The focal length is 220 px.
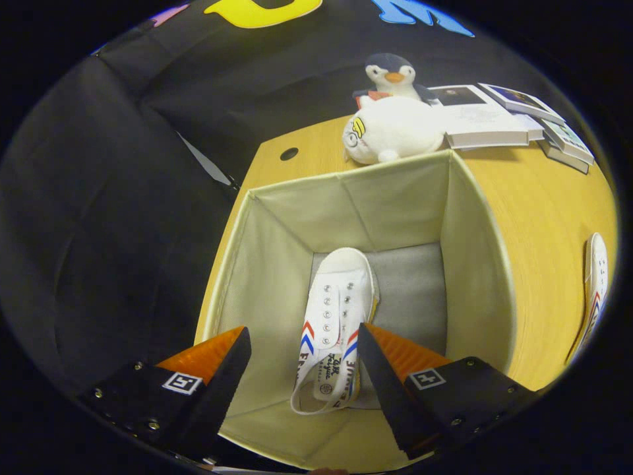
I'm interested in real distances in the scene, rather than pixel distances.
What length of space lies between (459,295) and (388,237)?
124mm

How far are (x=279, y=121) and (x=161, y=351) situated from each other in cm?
105.8

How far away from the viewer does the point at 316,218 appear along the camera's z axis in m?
0.248

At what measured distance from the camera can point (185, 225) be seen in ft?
2.429

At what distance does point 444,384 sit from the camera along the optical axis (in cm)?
5.4

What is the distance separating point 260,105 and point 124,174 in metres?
0.547

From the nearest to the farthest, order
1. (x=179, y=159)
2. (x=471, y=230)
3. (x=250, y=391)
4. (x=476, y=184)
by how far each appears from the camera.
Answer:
(x=476, y=184) → (x=471, y=230) → (x=250, y=391) → (x=179, y=159)

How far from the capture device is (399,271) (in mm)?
272

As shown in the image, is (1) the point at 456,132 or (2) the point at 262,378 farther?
(1) the point at 456,132

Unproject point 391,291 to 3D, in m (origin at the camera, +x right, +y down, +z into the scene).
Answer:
(0.100, 0.080, 0.265)

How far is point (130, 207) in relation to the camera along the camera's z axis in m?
0.524

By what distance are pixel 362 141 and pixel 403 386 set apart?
0.385 metres

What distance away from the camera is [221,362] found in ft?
0.286

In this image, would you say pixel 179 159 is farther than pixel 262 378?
Yes

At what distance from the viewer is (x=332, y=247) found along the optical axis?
0.319 m

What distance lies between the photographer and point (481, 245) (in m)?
0.115

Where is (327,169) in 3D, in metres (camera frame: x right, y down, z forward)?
(0.026, -0.179, 0.472)

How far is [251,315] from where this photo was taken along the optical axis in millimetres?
192

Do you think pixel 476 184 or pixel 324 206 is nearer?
pixel 476 184

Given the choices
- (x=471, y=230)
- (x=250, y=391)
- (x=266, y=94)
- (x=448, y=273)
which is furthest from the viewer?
(x=266, y=94)

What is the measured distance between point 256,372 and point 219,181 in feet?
3.210

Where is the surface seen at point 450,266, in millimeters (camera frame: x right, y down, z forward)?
(151, 36, 207)

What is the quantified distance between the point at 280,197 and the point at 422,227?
0.166 metres
